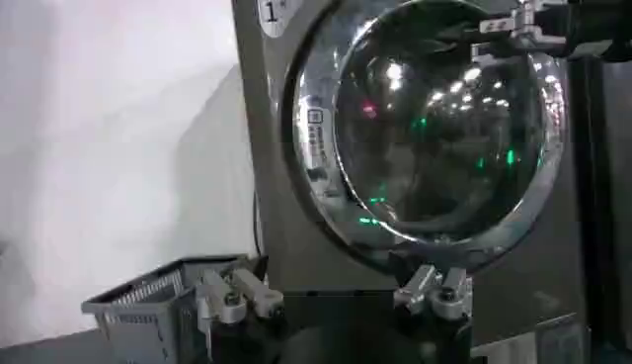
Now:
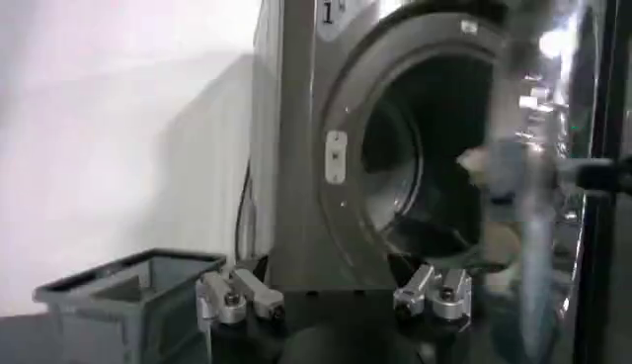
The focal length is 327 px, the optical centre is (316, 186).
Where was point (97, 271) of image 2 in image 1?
[134, 282]
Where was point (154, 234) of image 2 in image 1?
[182, 245]
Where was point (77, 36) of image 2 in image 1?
[84, 80]
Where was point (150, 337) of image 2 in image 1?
[182, 331]
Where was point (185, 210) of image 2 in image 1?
[205, 218]
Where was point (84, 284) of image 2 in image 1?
[125, 294]
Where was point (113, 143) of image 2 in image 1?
[132, 170]
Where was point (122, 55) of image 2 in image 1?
[125, 89]
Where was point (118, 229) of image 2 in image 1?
[151, 245]
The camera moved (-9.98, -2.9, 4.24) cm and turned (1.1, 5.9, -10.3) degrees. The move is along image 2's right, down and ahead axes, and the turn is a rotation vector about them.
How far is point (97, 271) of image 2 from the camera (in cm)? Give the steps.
In image 1: (134, 282)
Lens distortion: small
Without the rotation = (134, 282) rotated by (-1.1, -5.9, 10.3) degrees = (70, 256)
Parallax in x = 70 - 97 = -27 px
Pixels from centre = 70 - 316 = -246 px
Depth = (focal length · move right - pixels from centre · move ahead) / parallax = (327 · (-9.98) - (-246) · 4.24) / (-27) = (-3263.46 - (-1043.04)) / (-27) = -2220.42 / (-27) = 82.2 cm
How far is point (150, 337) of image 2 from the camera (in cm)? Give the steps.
In image 1: (182, 331)
Lens distortion: small
Without the rotation = (182, 331) rotated by (-1.1, -5.9, 10.3) degrees = (113, 315)
Parallax in x = 113 - 150 = -37 px
Pixels from centre = 113 - 316 = -203 px
Depth = (focal length · move right - pixels from centre · move ahead) / parallax = (327 · (-9.98) - (-203) · 4.24) / (-37) = (-3263.46 - (-860.72)) / (-37) = -2402.74 / (-37) = 64.9 cm
